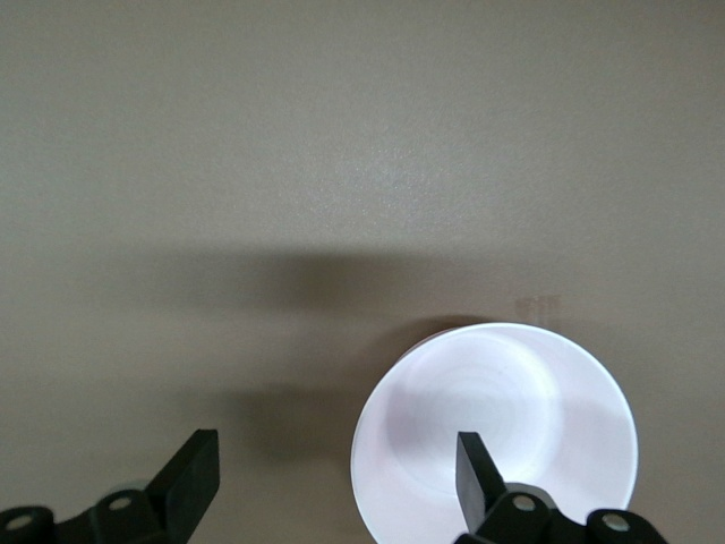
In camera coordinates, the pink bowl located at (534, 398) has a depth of 21.8 cm.
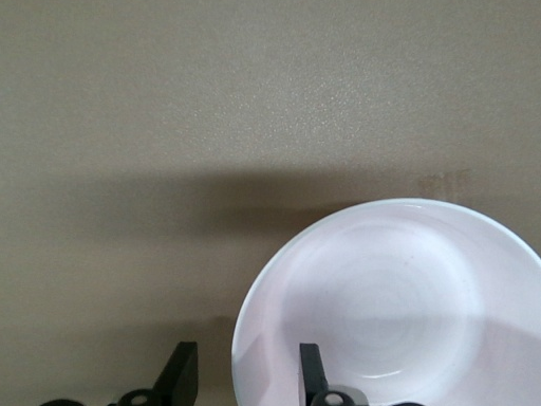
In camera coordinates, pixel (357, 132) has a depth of 17.6 cm.
